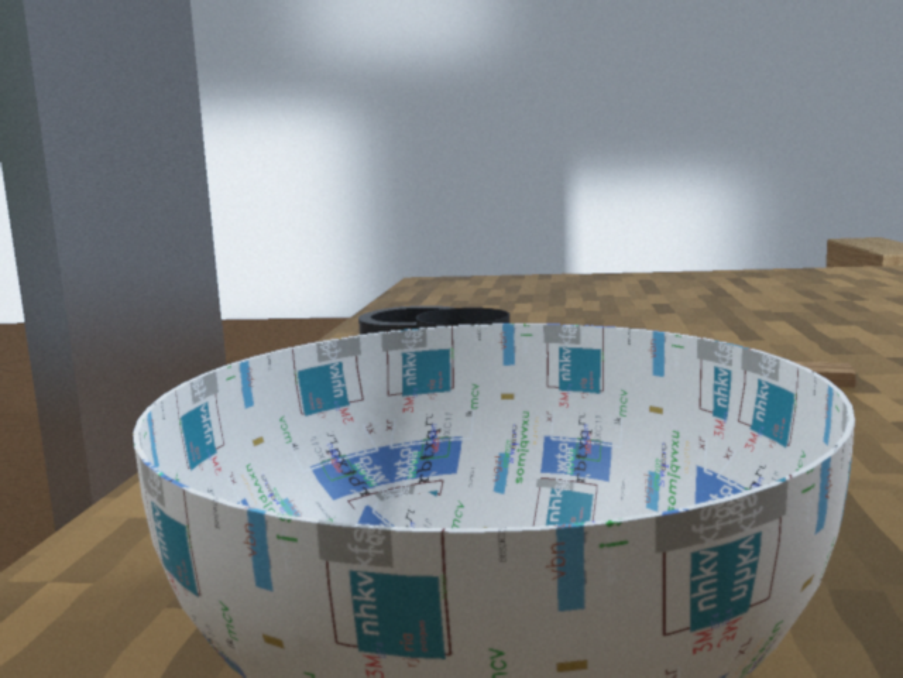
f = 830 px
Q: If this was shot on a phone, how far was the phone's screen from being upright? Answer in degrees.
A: 12 deg
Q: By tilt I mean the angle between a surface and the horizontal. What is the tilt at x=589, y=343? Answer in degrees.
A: 89 deg
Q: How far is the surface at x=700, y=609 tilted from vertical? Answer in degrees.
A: 5 deg
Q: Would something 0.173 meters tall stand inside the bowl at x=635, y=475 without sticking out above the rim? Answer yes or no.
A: no
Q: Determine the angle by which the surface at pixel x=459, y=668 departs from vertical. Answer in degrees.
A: 14 deg
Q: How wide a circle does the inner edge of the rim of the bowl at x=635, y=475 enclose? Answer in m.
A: 0.224 meters
